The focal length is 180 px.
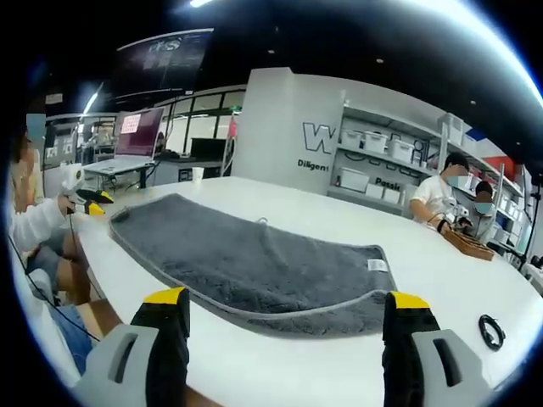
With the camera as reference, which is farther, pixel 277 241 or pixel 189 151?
pixel 189 151

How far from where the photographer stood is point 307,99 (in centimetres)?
256.2

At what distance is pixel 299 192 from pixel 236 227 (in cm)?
76.9

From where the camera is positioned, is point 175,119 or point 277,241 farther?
point 175,119

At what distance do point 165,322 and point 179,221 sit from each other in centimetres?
41.0

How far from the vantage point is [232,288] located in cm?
24.2

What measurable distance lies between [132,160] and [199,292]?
0.678 meters

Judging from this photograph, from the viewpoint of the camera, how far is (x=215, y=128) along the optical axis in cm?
371.2

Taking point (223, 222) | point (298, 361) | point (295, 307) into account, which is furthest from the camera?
point (223, 222)

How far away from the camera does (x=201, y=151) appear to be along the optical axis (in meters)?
3.581

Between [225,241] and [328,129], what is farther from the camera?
[328,129]

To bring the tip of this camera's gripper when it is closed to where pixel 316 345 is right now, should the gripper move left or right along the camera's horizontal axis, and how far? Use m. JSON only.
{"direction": "right", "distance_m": 0.033}

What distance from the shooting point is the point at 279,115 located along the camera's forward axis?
2.677 metres

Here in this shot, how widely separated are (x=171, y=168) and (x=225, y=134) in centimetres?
194.8

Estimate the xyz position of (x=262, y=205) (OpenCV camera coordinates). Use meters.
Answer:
(-0.075, -0.026, 0.722)

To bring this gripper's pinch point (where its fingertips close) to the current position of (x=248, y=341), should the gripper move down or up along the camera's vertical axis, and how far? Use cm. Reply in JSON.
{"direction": "down", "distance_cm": 9.7}

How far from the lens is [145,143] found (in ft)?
1.902

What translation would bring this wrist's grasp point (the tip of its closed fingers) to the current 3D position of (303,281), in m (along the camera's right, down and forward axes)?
(0.026, 0.064, 0.161)

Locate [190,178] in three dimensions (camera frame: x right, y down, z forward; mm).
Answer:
(-1358, -503, 2415)

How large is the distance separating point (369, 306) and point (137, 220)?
0.549 metres

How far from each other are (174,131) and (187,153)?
50.60 inches

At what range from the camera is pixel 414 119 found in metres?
2.060

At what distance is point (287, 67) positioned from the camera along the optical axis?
2.361 m

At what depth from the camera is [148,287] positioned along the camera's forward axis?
7.83 inches

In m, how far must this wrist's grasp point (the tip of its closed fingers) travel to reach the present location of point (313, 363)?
0.122

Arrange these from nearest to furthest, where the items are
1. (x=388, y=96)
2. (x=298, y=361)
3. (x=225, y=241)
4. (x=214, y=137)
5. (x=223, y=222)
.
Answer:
(x=298, y=361), (x=225, y=241), (x=223, y=222), (x=388, y=96), (x=214, y=137)

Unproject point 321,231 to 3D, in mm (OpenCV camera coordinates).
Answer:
(129, 60, 560)
